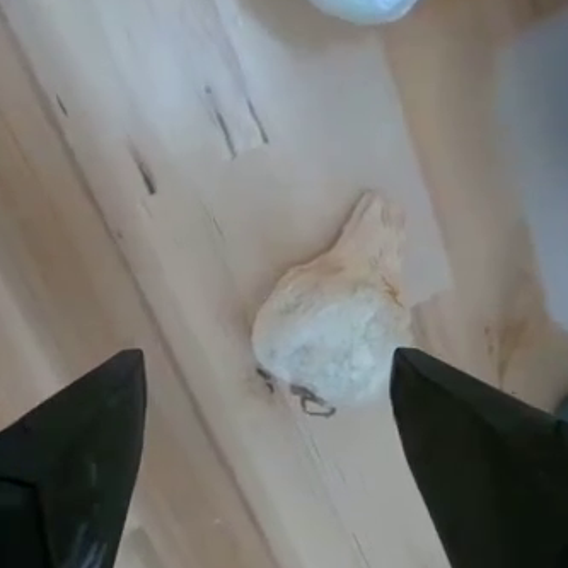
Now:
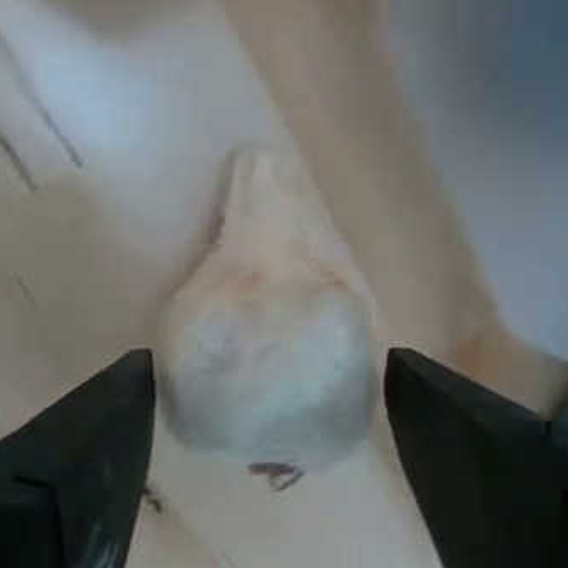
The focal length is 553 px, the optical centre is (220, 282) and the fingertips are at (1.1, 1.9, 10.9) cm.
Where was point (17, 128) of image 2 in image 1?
[230, 113]
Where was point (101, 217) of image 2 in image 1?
[273, 182]
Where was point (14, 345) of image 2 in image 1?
[202, 261]
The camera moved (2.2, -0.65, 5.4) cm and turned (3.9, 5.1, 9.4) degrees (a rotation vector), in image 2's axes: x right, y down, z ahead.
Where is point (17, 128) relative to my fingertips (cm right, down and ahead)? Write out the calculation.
Match in image 1: (230, 113)
Lens distortion: small
With the camera's turn undone = (230, 113) rotated by (-3.9, -5.1, -9.4) degrees = (157, 157)
Shift in x = 157 - 17 = 140 px
Pixels from centre = 157 - 220 = -63 px
Depth = (focal length * move right - pixels from centre * move ahead) / shift = (553 * 2.2 - (-63) * 5.4) / 140 = (1216.6 - (-340.2)) / 140 = 1556.8 / 140 = 11.1 cm
Right of the camera = (x - centre x) * depth / focal length = (17 - 220) * 11.1 / 553 = -4.1 cm
Down from the camera = (y - centre y) * depth / focal length = (128 - 282) * 11.1 / 553 = -3.1 cm
From the fingertips = (right, down, depth) - fingertips = (-4.1, -3.1, 11.1) - (1.1, 1.9, 10.9) = (-5.2, -5.0, 0.2) cm
Would closing now pinch that exact spot? no
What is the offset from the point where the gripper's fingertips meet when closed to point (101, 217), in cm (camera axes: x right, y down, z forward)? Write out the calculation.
Match in image 1: (273, 182)
Lens distortion: small
With the camera's turn undone = (273, 182) rotated by (-3.9, -5.1, -9.4) degrees = (210, 217)
Shift in x = 210 - 101 = 109 px
Pixels from centre = 210 - 220 = -10 px
Depth = (focal length * move right - pixels from centre * move ahead) / shift = (553 * 2.2 - (-10) * 5.4) / 109 = (1216.6 - (-54)) / 109 = 1270.6 / 109 = 11.7 cm
Right of the camera = (x - centre x) * depth / focal length = (101 - 220) * 11.7 / 553 = -2.5 cm
Down from the camera = (y - centre y) * depth / focal length = (217 - 282) * 11.7 / 553 = -1.4 cm
From the fingertips = (right, down, depth) - fingertips = (-2.5, -1.4, 11.7) - (1.1, 1.9, 10.9) = (-3.6, -3.3, 0.8) cm
Would closing now pinch that exact spot? no
